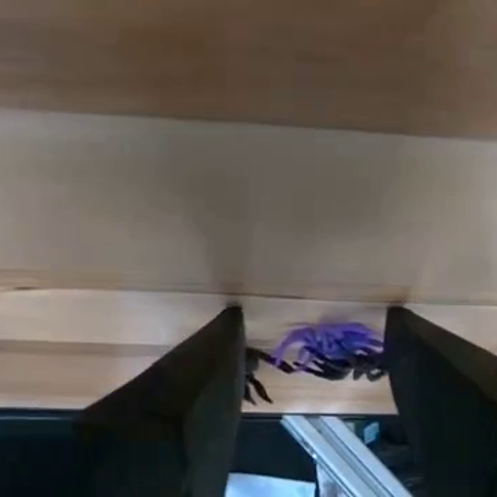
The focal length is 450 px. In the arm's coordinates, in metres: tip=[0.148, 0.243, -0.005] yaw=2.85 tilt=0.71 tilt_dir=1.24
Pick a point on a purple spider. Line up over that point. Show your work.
Purple spider: pixel (329, 349)
Where the gripper would land: (322, 319)
Error right in the image: about 0.003 m
Error up in the image: about -0.015 m
Image right, in the arm's axes = (cos(yaw), sin(yaw)) = (cos(2.85), sin(2.85)) = (-0.958, 0.287)
Image up, in the arm's axes = (-sin(yaw), cos(yaw)) = (-0.287, -0.958)
Move = error right * image right + error up * image up = 0.003 * (-0.958, 0.287) + (-0.015) * (-0.287, -0.958) = (0.001, 0.015) m
Goal = tip + move = (0.148, 0.243) + (0.001, 0.015) = (0.149, 0.258) m
Distance to move = sqrt(0.001^2 + 0.015^2) = 0.015 m
Already lined up (within 0.02 m)? 0.015 < 0.02, so yes
